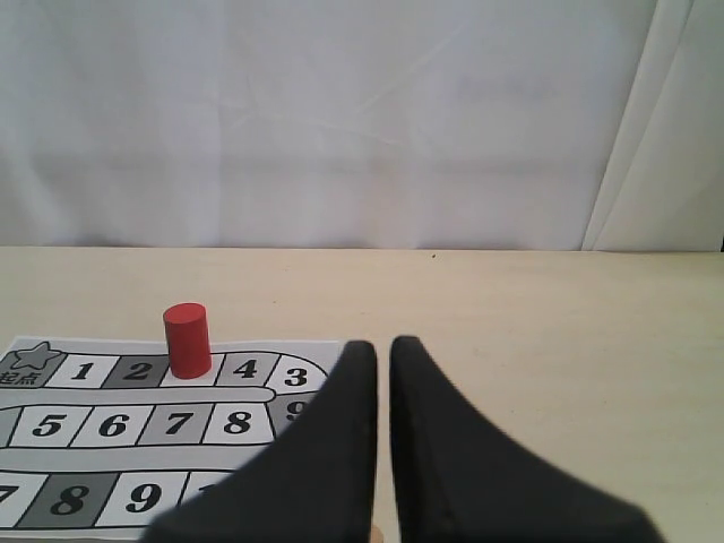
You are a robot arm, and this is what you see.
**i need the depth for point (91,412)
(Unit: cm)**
~43.6 centimeters.

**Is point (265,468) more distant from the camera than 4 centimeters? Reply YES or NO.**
YES.

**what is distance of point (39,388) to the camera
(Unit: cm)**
~46.2 centimeters.

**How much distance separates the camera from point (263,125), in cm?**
~66.4 centimeters.

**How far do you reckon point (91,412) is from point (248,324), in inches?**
~6.4 inches.

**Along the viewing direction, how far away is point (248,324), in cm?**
~55.6 centimeters.

